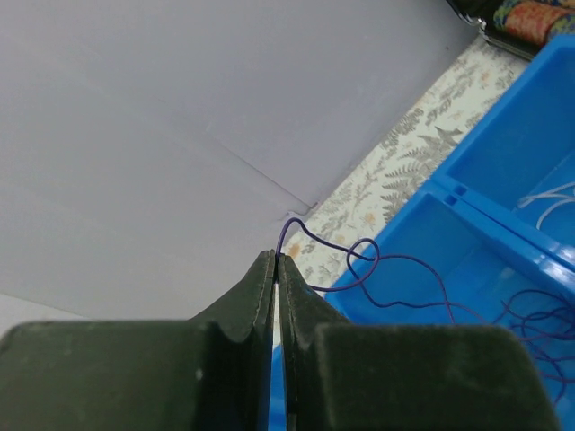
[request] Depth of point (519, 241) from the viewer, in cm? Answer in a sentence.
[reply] The z-distance from the camera to point (519, 241) is 23.7 centimeters.
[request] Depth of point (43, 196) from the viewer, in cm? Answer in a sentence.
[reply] The z-distance from the camera to point (43, 196) is 51.3 centimeters.
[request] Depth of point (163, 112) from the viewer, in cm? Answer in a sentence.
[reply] The z-distance from the camera to point (163, 112) is 49.2 centimeters.
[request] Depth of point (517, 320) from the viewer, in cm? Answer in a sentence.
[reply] The z-distance from the camera to point (517, 320) is 31.2 centimeters.
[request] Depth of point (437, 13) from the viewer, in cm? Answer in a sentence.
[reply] The z-distance from the camera to point (437, 13) is 50.3 centimeters.
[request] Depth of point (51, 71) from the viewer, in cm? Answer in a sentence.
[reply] The z-distance from the camera to point (51, 71) is 43.4 centimeters.
